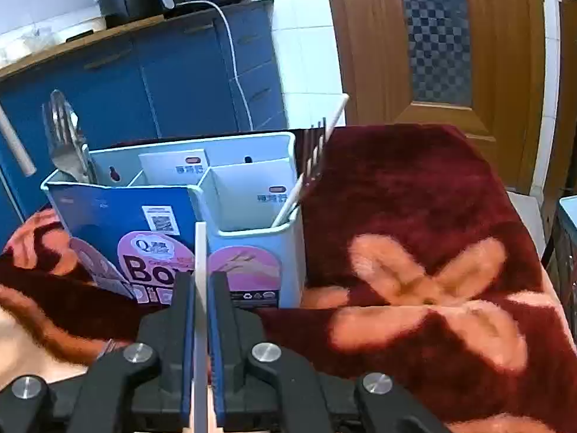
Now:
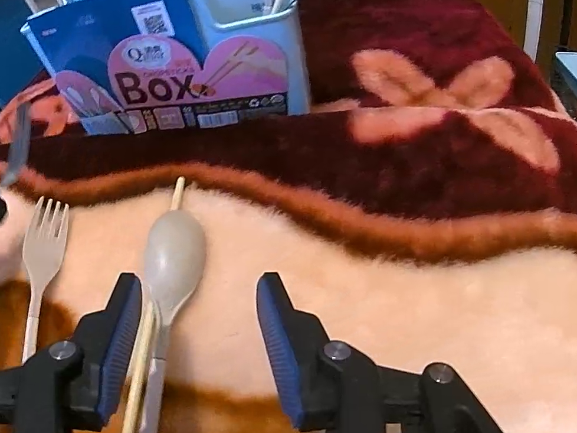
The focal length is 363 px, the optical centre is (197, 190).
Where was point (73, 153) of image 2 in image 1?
[80, 307]
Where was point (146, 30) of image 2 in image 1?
[154, 226]
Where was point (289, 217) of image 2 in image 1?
hidden
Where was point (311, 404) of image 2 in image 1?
on the gripper
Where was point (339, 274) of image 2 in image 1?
out of view
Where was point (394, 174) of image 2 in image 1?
hidden
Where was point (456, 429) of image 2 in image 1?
on the gripper
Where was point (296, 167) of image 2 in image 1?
hidden
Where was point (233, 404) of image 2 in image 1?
out of view
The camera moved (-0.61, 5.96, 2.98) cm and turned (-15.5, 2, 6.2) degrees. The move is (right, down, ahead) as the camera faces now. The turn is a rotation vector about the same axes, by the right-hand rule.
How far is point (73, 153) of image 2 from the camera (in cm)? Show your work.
In image 1: (80, 307)
Lens distortion: too large to triangulate
Depth by eye ~ 27.4 cm
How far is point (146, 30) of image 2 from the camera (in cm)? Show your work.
In image 1: (154, 226)
Lens distortion: too large to triangulate
Depth by eye ~ 19.9 cm
